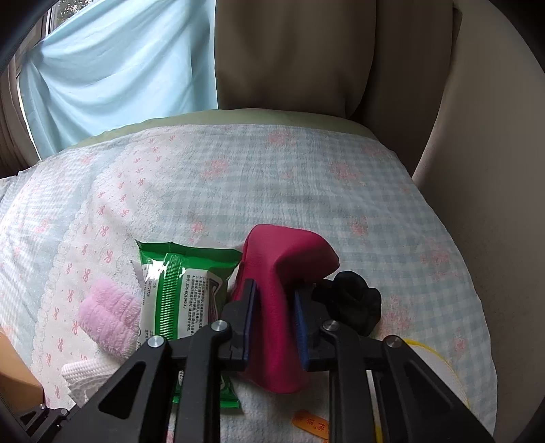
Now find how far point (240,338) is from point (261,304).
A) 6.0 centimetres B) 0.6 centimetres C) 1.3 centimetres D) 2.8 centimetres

D

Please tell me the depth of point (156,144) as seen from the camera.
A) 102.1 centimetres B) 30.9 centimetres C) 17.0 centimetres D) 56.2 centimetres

B

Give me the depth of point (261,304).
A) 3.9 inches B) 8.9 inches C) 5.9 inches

A

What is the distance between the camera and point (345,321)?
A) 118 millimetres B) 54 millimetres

A

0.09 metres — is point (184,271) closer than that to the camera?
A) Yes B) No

B

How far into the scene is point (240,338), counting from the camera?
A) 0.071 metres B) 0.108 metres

A

